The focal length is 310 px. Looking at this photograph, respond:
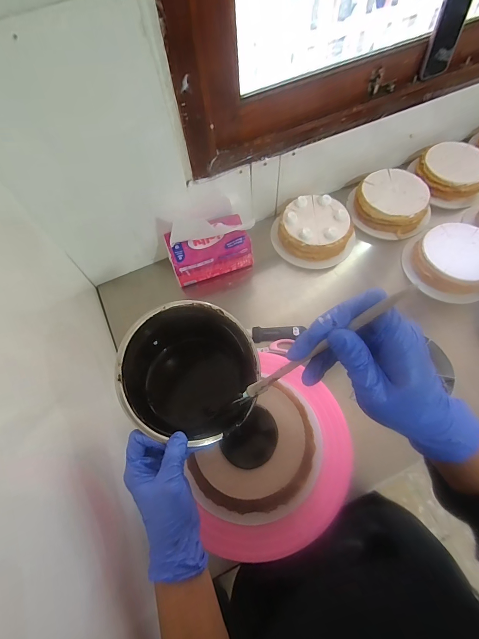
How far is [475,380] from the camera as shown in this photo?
0.674 meters

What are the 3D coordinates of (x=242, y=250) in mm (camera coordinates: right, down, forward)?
(7, -156, 714)

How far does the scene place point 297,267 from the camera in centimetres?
79.0

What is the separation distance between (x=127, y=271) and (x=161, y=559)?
63.6 centimetres

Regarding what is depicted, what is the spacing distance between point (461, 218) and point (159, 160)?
76.2 cm

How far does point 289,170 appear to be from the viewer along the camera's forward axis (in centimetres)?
74.6

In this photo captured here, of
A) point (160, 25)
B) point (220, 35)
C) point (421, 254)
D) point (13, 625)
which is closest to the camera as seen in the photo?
point (13, 625)

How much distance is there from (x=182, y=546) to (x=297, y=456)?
0.180 meters

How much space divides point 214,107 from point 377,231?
0.477m

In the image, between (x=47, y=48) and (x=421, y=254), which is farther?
(x=421, y=254)

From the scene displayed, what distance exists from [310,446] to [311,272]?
0.482 m

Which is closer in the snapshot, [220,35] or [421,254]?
[220,35]

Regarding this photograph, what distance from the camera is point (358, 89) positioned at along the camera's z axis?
2.247ft

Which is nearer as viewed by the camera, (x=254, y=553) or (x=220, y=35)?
(x=254, y=553)

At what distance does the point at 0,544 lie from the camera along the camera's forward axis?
0.199m

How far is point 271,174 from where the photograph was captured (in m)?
0.738

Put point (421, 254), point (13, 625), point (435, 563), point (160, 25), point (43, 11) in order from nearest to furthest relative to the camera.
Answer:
point (13, 625)
point (435, 563)
point (43, 11)
point (160, 25)
point (421, 254)

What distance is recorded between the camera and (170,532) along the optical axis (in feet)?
0.883

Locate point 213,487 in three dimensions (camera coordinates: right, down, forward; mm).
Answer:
(-33, 218, 381)

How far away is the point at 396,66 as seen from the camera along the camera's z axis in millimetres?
673

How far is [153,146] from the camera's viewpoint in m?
0.592

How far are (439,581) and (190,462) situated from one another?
319 mm

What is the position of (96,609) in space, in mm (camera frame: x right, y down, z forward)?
(-124, 252, 249)
